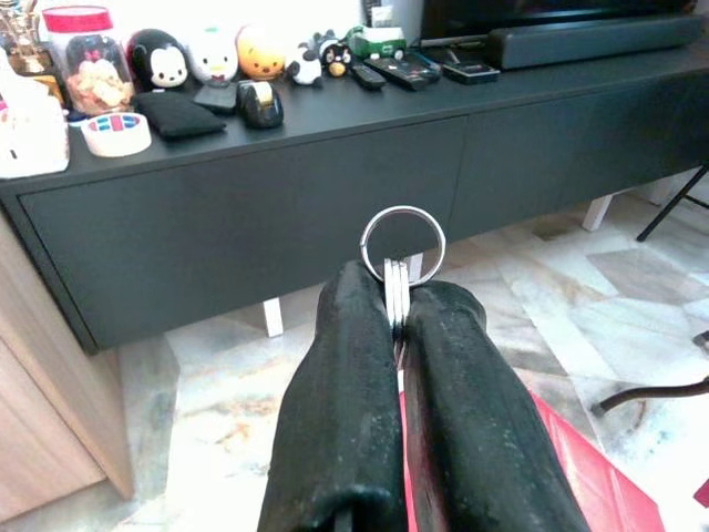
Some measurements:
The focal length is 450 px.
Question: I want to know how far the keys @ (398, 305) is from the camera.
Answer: 3.4 inches

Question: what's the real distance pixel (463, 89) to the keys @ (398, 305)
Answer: 38.0 inches

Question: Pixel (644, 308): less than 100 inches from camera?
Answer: yes

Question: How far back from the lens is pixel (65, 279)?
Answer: 27.2 inches

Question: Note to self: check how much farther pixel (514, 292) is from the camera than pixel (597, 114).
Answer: 8.3 inches

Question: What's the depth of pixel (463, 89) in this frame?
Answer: 37.3 inches

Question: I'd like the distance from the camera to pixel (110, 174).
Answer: 25.0 inches

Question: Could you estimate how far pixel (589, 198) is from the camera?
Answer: 50.3 inches

